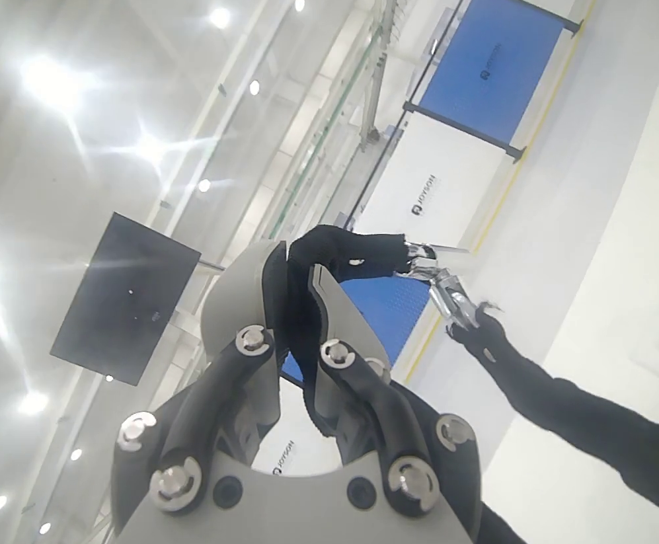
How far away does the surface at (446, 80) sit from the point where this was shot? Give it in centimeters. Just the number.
311
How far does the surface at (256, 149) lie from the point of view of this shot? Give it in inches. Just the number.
234
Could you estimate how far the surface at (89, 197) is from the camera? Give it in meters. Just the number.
4.29
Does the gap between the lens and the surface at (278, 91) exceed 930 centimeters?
No
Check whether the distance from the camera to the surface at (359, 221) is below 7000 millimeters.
Yes
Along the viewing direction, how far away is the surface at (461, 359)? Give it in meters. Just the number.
2.17
